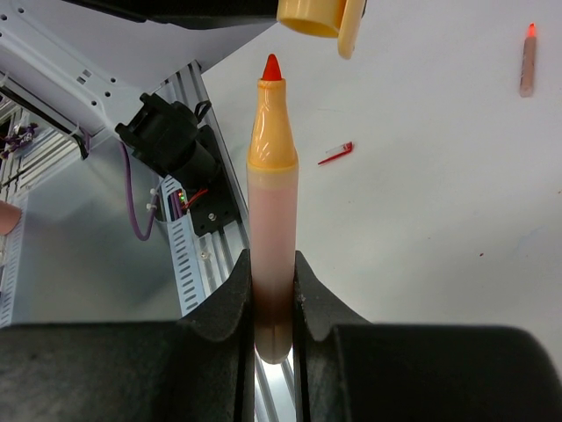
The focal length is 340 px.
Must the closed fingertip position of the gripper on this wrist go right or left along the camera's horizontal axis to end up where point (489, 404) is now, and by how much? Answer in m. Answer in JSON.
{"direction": "right", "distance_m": 0.020}

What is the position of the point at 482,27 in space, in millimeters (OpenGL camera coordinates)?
(261, 236, -435)

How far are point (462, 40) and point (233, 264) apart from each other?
1.358 ft

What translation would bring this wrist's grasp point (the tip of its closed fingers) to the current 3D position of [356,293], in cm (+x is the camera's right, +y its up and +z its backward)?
(8.3, -6.4, -21.1)

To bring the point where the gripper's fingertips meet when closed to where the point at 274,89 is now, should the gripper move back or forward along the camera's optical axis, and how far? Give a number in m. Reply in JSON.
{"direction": "back", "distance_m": 0.069}

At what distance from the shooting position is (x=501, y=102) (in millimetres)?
381

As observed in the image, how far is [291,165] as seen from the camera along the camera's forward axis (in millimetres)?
87

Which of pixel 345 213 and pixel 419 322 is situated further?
pixel 345 213

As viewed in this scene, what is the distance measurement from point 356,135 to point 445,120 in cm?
10.6

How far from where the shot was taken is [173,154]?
1.395ft

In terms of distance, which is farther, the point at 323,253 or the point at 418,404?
the point at 323,253

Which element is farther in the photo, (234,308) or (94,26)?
(94,26)

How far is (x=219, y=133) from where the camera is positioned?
56.3 cm

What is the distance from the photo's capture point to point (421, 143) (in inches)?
15.83

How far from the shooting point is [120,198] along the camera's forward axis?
604 millimetres

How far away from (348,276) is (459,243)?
0.381 ft

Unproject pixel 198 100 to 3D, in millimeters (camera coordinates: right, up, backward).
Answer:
(-150, 205, -631)

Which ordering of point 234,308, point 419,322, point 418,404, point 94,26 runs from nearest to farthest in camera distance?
point 418,404
point 234,308
point 419,322
point 94,26

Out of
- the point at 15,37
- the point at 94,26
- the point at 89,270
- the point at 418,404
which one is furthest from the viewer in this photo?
the point at 94,26

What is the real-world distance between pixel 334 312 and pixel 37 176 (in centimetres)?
89.1

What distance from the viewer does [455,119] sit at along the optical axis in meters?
0.40

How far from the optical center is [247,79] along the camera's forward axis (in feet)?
1.96

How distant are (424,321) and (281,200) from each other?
0.944 ft

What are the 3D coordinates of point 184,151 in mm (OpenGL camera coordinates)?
(-124, 79, -450)

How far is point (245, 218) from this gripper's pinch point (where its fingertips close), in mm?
321

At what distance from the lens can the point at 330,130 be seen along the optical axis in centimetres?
46.8

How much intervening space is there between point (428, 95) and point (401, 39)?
11.6 centimetres
